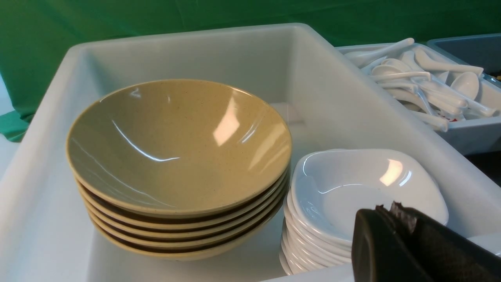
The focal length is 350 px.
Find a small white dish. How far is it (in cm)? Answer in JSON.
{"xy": [348, 180], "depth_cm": 36.0}
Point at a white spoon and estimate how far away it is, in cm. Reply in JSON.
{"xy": [361, 57], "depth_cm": 66.4}
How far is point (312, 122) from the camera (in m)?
0.596
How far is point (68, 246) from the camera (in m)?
0.360
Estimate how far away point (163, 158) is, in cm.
41.8
